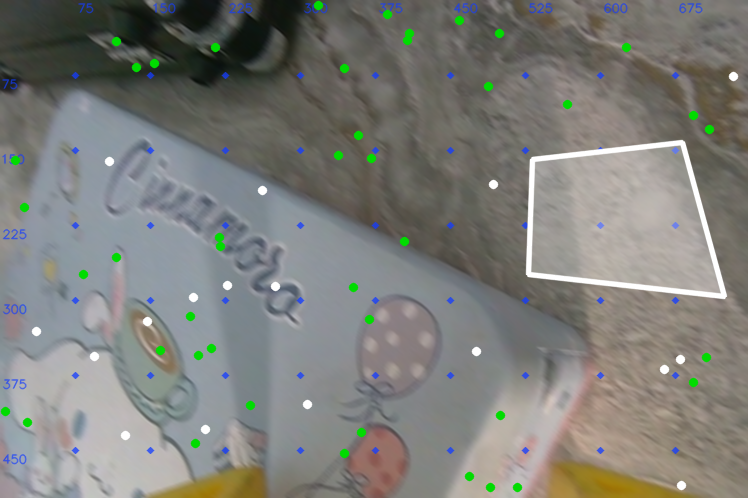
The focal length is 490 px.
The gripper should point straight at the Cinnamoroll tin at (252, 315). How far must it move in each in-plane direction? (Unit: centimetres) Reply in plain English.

Aiming the tool tip at the Cinnamoroll tin at (252, 315) without moving forward requires 3.3 cm left and 2.5 cm up.

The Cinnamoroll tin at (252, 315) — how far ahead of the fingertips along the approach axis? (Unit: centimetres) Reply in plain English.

The forward distance from the fingertips along the approach axis to the Cinnamoroll tin at (252, 315) is 2.3 cm.

